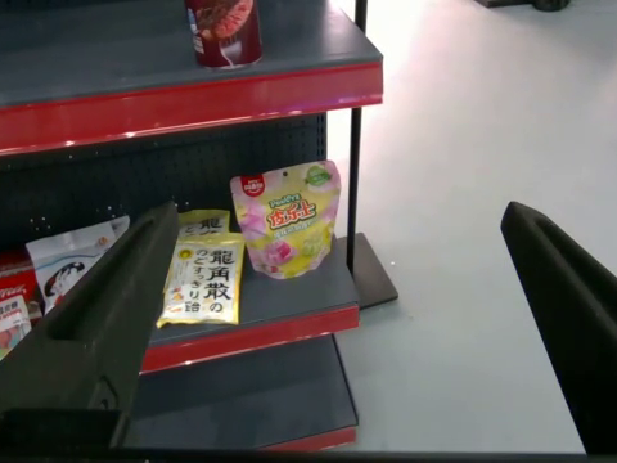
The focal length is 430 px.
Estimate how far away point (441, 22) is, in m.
2.685
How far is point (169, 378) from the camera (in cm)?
104.4
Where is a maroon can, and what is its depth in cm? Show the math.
Position in the image: (223, 19)
Edges: (194, 35), (258, 30)
Span in the image = √((258 - 194)² + (35 - 30)²) = 64 px
Real span ≈ 5.8 cm
Distance from the camera = focal length × real span / span in the image = 430 × 5.8 / 64 = 39.0 cm
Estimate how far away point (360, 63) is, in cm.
40.4
